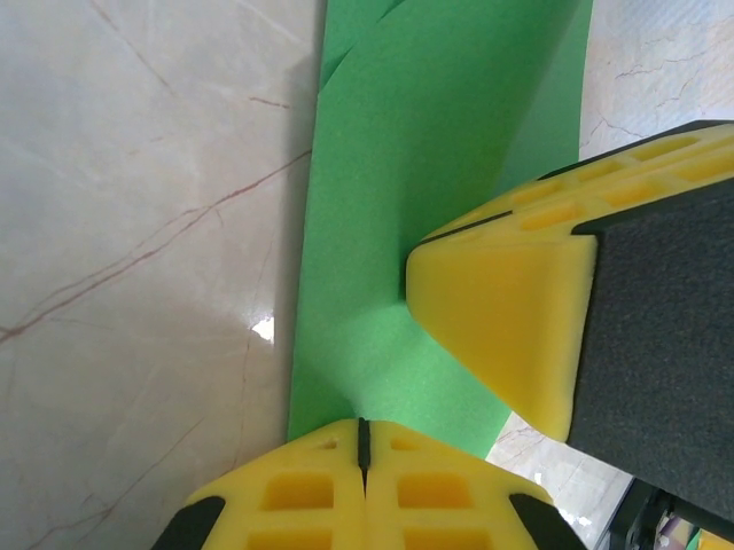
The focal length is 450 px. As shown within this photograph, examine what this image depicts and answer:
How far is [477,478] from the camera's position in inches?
2.65

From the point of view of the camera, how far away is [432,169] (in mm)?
92

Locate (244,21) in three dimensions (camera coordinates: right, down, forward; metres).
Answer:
(-0.016, -0.036, 0.062)

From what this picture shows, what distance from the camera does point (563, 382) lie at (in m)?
0.069

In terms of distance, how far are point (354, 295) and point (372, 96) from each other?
36 millimetres

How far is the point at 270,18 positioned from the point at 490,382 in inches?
2.68

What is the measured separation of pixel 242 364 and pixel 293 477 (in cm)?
1.9

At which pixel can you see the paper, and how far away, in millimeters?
(401, 172), 86 millimeters

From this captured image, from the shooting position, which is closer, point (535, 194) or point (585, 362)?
point (585, 362)

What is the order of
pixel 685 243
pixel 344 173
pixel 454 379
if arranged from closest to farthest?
pixel 685 243 < pixel 344 173 < pixel 454 379

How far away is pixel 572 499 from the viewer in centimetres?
21.8

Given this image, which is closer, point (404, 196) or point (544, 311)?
point (544, 311)

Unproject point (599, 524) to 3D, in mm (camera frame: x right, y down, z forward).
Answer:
(144, 149, 268)

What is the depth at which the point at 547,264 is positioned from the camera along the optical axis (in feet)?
0.210

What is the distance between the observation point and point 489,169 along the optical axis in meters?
0.106

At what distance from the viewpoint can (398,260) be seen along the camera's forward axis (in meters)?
0.091

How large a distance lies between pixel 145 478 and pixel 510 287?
6.2 cm

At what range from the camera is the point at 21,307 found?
0.051 metres
